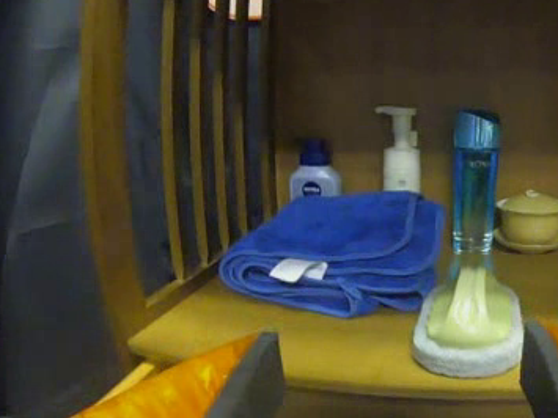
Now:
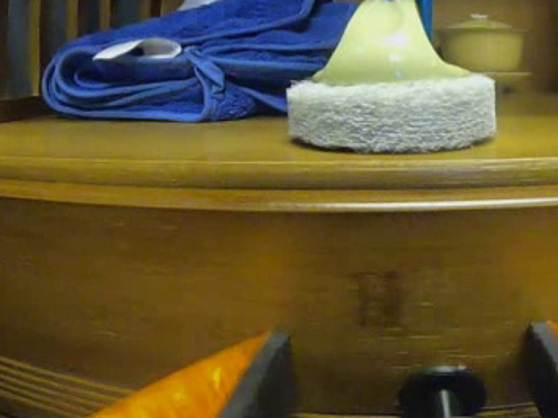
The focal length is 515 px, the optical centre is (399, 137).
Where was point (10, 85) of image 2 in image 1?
[188, 259]
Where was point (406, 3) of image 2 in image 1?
[480, 288]
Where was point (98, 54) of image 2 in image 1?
[271, 270]
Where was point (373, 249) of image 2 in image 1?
out of view
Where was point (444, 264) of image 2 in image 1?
out of view
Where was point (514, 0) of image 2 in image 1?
out of view
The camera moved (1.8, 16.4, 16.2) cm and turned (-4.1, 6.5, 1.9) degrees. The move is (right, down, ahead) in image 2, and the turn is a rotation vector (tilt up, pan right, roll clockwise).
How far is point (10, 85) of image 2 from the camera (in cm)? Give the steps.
Same point in image 1: (188, 259)
Lens distortion: too large to triangulate
Depth ≈ 28.9 cm
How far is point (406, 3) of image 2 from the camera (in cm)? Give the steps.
Same point in image 1: (480, 288)
Lens distortion: too large to triangulate
Depth ≈ 21.0 cm
